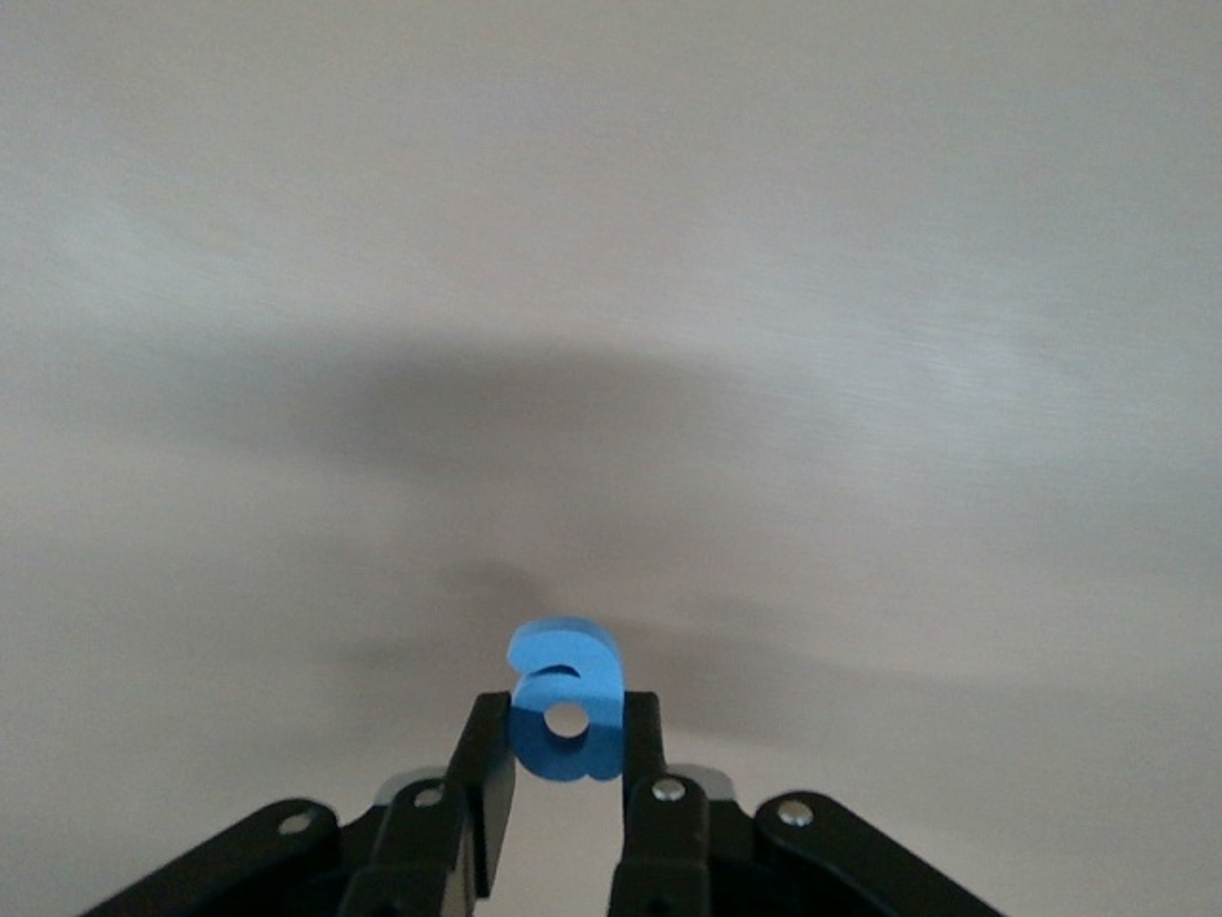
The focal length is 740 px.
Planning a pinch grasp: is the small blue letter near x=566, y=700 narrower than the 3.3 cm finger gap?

Yes.

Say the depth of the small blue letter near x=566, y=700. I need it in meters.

0.14 m.

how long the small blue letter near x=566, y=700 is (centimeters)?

3 cm.

